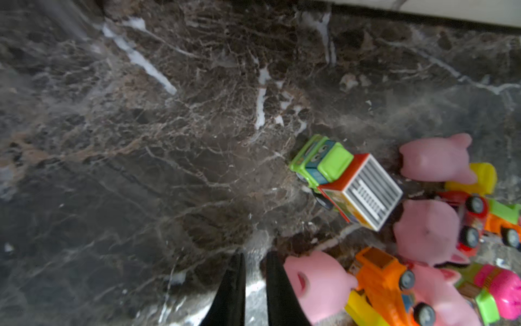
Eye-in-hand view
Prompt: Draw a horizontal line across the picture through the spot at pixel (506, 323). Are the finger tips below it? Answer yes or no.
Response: No.

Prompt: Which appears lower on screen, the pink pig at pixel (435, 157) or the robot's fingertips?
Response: In the picture, the robot's fingertips appear lower than the pink pig at pixel (435, 157).

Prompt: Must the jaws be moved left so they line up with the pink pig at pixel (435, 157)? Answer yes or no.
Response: No.

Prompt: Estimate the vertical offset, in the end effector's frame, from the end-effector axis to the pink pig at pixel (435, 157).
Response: In the wrist camera image, the vertical offset of the pink pig at pixel (435, 157) from the gripper's pointing line is 3.2cm up.

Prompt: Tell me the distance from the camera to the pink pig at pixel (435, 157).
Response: The pink pig at pixel (435, 157) is at a depth of 12.5cm.

